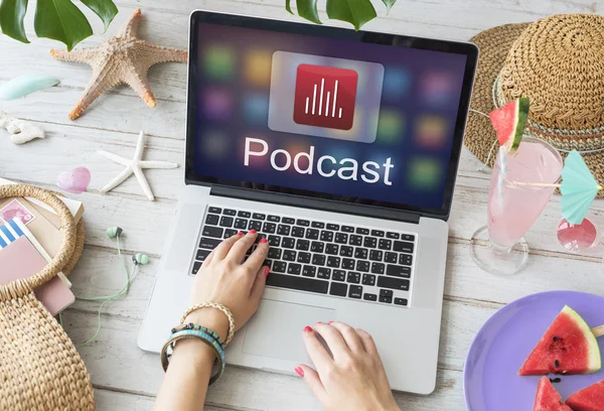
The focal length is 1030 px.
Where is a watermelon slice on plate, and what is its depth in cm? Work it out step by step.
Pixel: (565, 348)
Edge pixels: (519, 374), (592, 332)
Apparent span = sqrt((592 - 519)^2 + (374 - 332)^2) = 84 px
Physical span: about 9.7 cm
Depth = focal length * physical span / apparent span = 1030 * 9.7 / 84 = 118.9 cm
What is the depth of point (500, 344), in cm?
122.3
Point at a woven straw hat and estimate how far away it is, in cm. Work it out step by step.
Pixel: (547, 83)
Edge pixels: (492, 28), (603, 193)
Apparent span = sqrt((603 - 492)^2 + (193 - 28)^2) = 199 px
Physical span: about 26.0 cm
Depth = focal length * physical span / apparent span = 1030 * 26.0 / 199 = 134.6 cm
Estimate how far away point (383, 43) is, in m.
1.24
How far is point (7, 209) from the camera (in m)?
1.31
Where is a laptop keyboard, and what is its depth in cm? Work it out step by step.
Pixel: (320, 255)
Edge pixels: (201, 229), (411, 275)
Apparent span = sqrt((411 - 201)^2 + (275 - 229)^2) = 215 px
Physical span: about 27.1 cm
Depth = focal length * physical span / apparent span = 1030 * 27.1 / 215 = 129.8 cm
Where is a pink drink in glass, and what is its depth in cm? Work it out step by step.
Pixel: (520, 195)
Edge pixels: (493, 250), (543, 141)
Apparent span = sqrt((543 - 493)^2 + (250 - 141)^2) = 120 px
Physical span: about 14.3 cm
Depth = focal length * physical span / apparent span = 1030 * 14.3 / 120 = 122.7 cm
